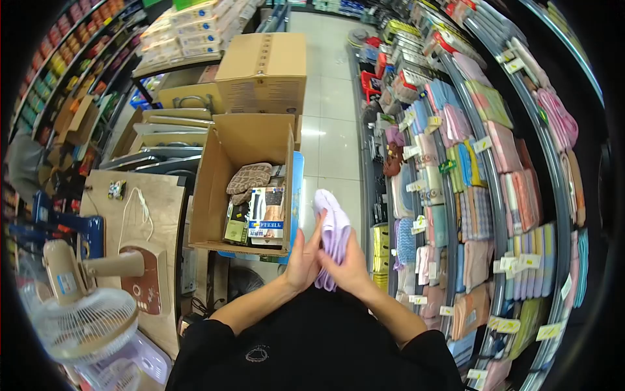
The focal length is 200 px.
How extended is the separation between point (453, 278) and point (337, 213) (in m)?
0.610

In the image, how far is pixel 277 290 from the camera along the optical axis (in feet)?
1.101

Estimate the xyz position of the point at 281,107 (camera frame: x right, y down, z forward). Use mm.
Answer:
(-143, -423, 940)

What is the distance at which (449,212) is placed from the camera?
0.658 metres

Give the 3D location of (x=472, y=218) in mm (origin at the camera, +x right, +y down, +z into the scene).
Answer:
(585, 95, 539)

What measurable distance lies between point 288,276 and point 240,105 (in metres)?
0.893

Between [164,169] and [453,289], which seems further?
[164,169]

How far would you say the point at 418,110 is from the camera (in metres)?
0.857

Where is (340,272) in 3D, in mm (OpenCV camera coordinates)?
(55, 146, 340)

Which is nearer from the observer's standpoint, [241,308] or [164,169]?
[241,308]

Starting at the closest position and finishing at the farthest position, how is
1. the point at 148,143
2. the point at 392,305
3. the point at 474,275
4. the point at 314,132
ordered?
1. the point at 392,305
2. the point at 474,275
3. the point at 148,143
4. the point at 314,132

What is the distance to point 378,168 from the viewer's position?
4.974ft

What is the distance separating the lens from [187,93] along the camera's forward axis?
3.459 ft

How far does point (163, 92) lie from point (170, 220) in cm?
107.9

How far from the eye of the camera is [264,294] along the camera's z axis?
33.8 cm

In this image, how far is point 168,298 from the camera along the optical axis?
0.513 m

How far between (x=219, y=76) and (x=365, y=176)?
1227 mm

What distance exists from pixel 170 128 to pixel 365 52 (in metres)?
1.943

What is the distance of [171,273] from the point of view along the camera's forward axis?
1.797 feet

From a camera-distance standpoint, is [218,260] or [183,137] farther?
[218,260]

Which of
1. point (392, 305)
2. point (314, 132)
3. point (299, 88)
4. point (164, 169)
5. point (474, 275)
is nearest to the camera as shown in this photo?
point (392, 305)

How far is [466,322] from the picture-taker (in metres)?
0.450

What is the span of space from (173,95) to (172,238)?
1073 millimetres
